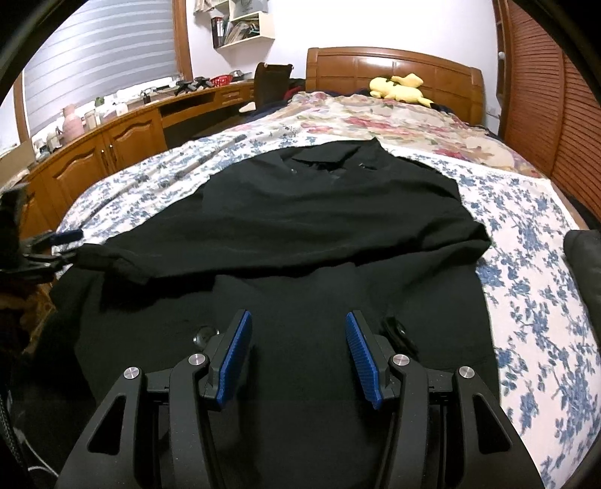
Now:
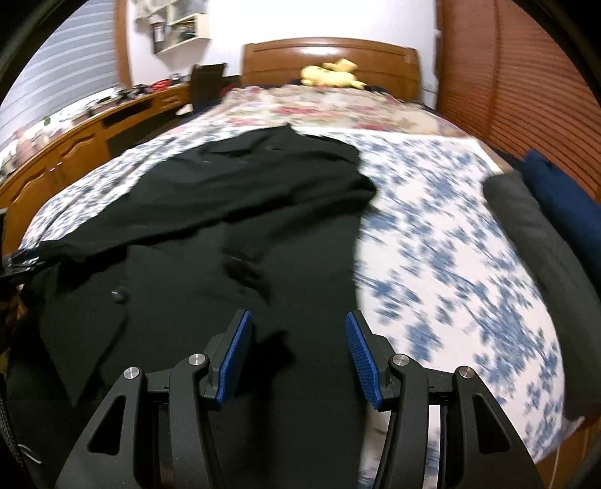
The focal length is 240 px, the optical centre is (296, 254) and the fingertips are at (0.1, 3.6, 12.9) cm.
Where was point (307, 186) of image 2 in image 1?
[432, 228]
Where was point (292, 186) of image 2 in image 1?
[420, 227]
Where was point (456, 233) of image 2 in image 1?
[546, 292]
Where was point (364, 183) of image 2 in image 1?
[480, 232]
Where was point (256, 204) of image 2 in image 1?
[383, 246]
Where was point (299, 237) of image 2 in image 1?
[434, 295]
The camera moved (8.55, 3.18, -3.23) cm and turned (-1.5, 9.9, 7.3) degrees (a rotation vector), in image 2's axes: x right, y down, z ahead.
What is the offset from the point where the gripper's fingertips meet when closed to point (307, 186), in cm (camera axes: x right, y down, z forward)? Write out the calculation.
Match in image 1: (432, 228)
Lens distortion: too large to triangulate
Depth by eye ~ 28.7 cm
Right of the camera ~ 1.4 cm
Down from the camera ~ -8.4 cm
From the fingertips = (right, down, depth) - fingertips = (1.4, -8.4, 28.7) - (0.1, 3.6, 12.9) = (1.3, -12.0, 15.8) cm
If I closed now, would that point be between the fingertips? no
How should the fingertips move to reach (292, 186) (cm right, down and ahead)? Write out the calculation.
Match in image 1: (420, 227)
Lens distortion: too large to triangulate
Depth by eye ~ 28.0 cm
Right of the camera ~ -0.5 cm
Down from the camera ~ -8.2 cm
From the fingertips = (right, down, depth) - fingertips = (-0.5, -8.2, 28.0) - (0.1, 3.6, 12.9) = (-0.6, -11.8, 15.1) cm
If I closed now, would that point be between the fingertips? no
